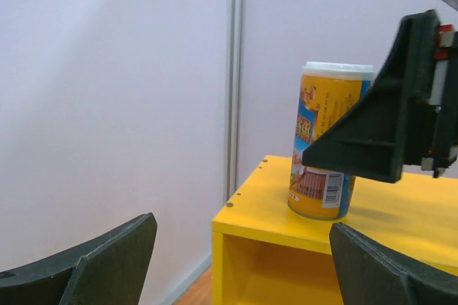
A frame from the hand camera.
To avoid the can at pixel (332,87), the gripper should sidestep left.
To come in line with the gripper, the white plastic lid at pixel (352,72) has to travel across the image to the left.
